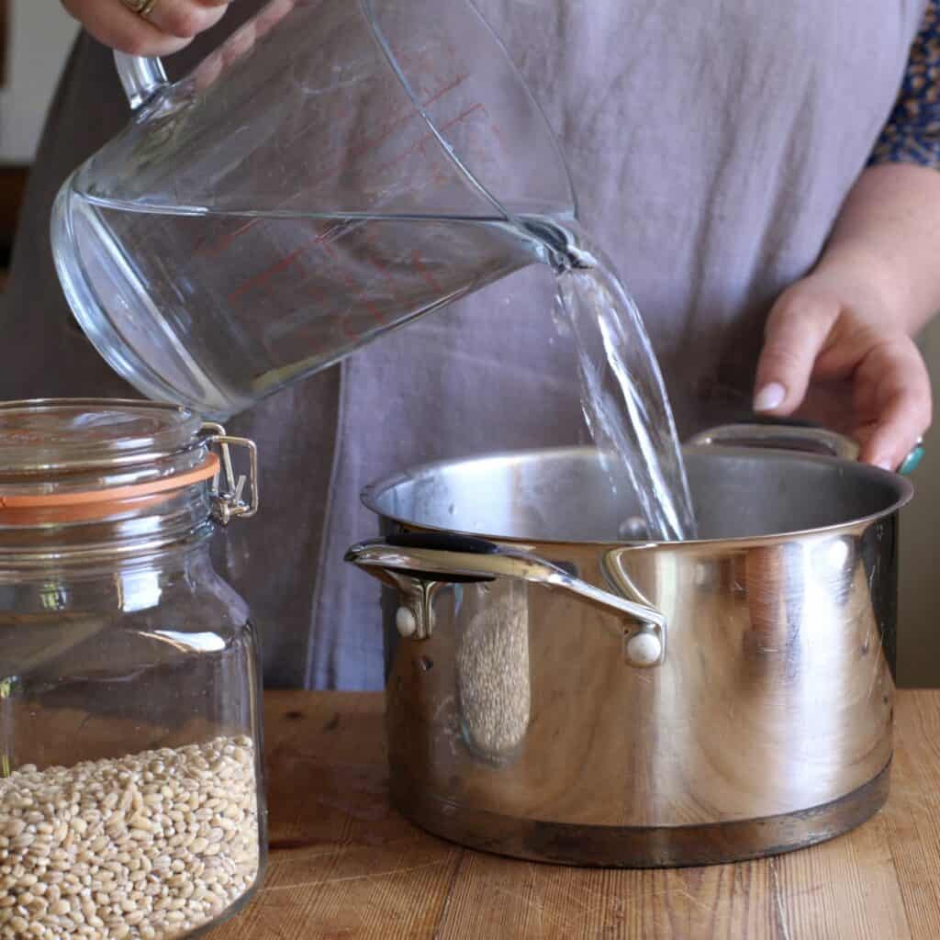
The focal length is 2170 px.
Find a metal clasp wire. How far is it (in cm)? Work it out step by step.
Position in the image: (232, 483)
Edge pixels: (220, 424), (238, 518)
Apparent size = √((238 − 220)² + (518 − 424)²) = 96 px
True size ≈ 3.8 cm
Depth = focal length × true size / apparent size = 2170 × 3.8 / 96 = 85.9 cm
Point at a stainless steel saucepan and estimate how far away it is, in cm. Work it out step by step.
Position in the image: (639, 652)
Edge pixels: (390, 665), (893, 637)
Apparent size = √((893 − 390)² + (665 − 637)²) = 504 px
True size ≈ 19.9 cm
Depth = focal length × true size / apparent size = 2170 × 19.9 / 504 = 85.7 cm
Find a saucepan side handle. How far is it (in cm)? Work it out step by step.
Position in the image: (481, 565)
Edge pixels: (346, 554), (665, 617)
Apparent size = √((665 − 346)² + (617 − 554)²) = 325 px
True size ≈ 12.4 cm
Depth = focal length × true size / apparent size = 2170 × 12.4 / 325 = 82.8 cm
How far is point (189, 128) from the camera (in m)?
0.862
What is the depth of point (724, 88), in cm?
112.1
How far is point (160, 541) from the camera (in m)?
0.823
